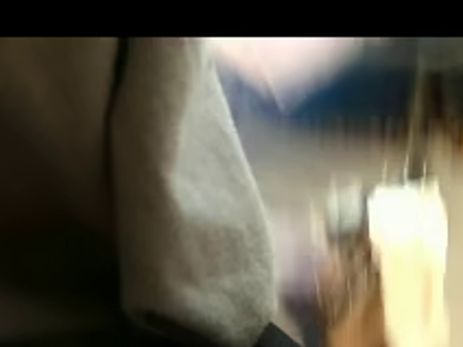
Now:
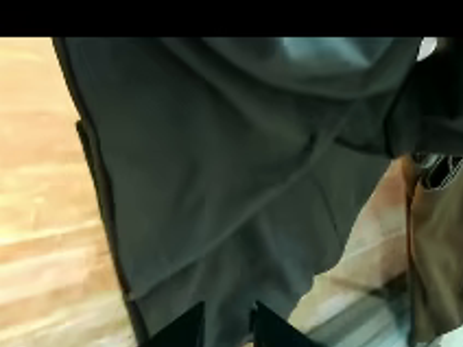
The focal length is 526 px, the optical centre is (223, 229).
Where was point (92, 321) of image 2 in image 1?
out of view
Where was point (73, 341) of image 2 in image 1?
out of view
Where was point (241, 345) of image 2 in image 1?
out of view
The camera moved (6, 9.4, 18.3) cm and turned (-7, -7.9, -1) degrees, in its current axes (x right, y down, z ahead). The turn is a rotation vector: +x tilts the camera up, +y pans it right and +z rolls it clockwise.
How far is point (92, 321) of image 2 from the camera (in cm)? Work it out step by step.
Same point in image 1: out of view, so can't triangulate
Depth by eye ≈ 21.7 cm
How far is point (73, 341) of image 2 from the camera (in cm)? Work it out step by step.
Same point in image 1: out of view, so can't triangulate
Depth by eye ≈ 21.0 cm
